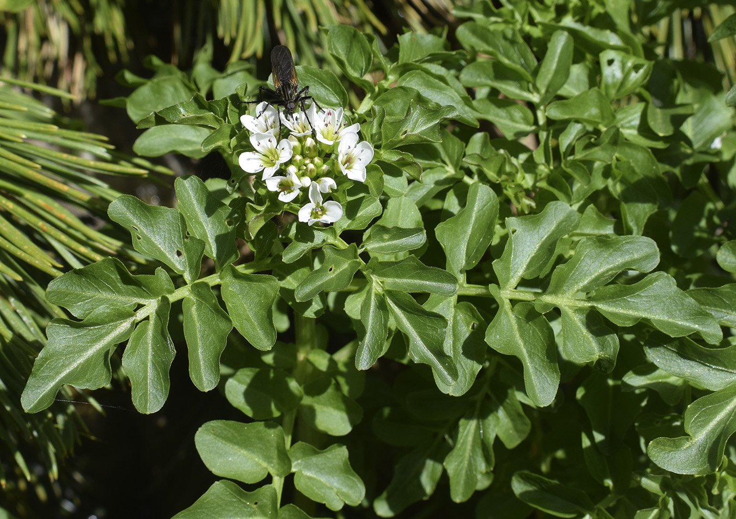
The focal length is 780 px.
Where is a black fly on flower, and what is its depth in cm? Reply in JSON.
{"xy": [285, 88], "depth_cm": 14.3}
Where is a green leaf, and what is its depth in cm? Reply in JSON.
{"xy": [656, 307], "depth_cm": 13.3}
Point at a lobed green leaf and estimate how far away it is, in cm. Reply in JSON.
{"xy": [326, 476], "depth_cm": 14.6}
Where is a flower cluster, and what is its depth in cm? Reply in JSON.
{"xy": [305, 156], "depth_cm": 13.5}
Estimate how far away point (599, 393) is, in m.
0.15
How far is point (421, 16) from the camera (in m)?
0.21
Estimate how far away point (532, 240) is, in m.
0.14
